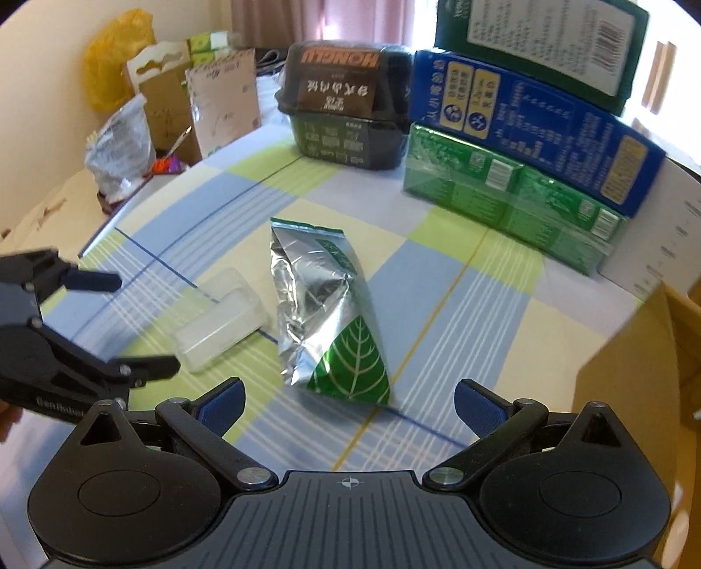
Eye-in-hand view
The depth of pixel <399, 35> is 985 mm.
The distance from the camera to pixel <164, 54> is 914 mm.
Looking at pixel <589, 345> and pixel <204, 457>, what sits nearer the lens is pixel <204, 457>.
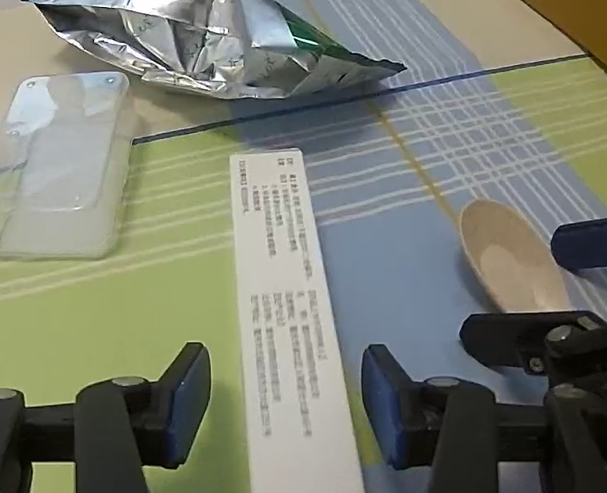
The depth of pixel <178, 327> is 200 mm.
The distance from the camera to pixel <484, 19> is 344 mm.
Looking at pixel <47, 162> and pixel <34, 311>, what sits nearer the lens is pixel <34, 311>.
